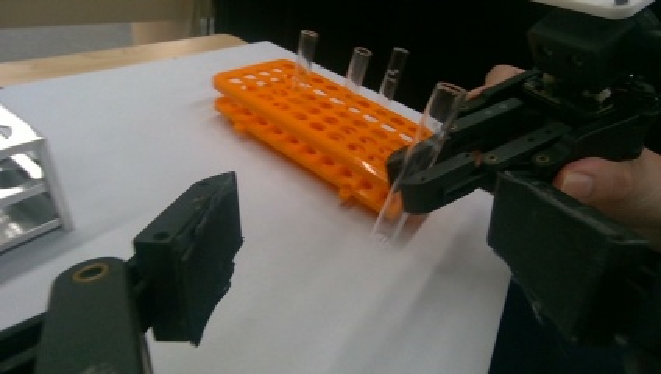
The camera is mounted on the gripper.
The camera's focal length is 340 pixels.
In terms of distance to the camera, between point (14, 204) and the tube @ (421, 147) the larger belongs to point (14, 204).
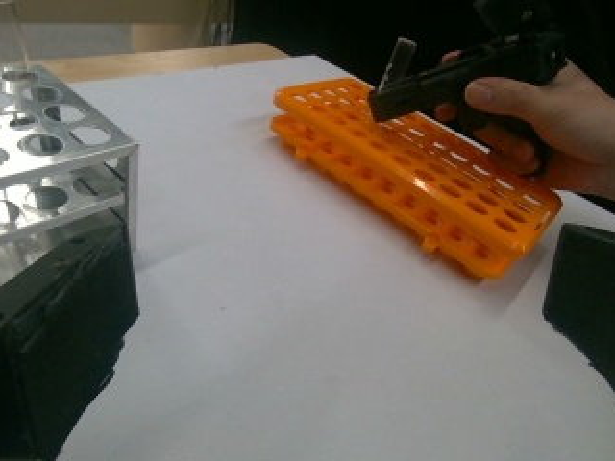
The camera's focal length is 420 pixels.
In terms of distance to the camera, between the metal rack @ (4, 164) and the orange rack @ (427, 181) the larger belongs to the orange rack.
